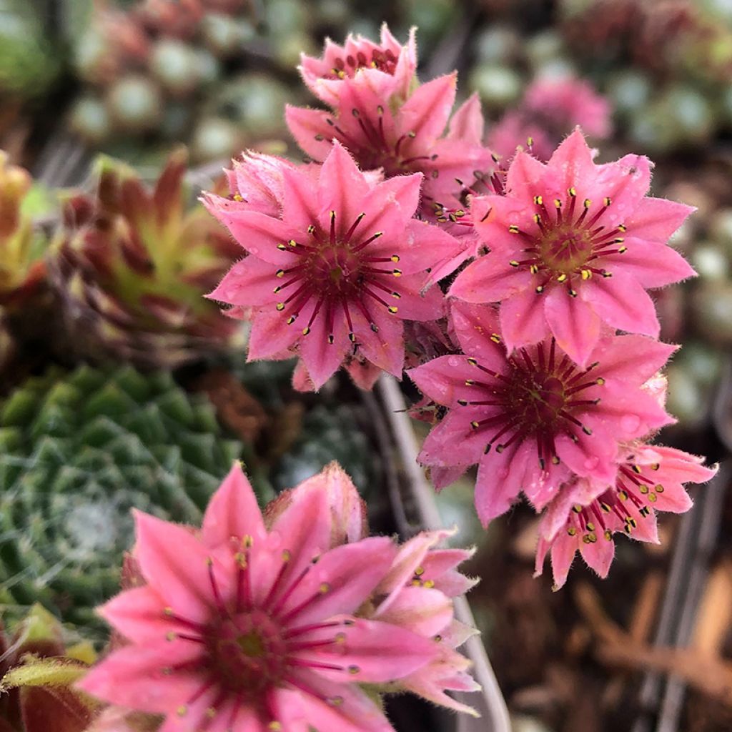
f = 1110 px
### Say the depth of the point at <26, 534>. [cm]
12.2 centimetres

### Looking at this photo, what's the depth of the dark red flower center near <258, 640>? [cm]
8.6 centimetres

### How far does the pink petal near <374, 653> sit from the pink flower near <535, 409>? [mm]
26 millimetres

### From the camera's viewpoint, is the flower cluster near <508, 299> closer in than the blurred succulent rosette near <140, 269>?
yes

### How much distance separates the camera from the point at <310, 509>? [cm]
8.7 centimetres

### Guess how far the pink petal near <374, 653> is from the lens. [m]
0.083 metres

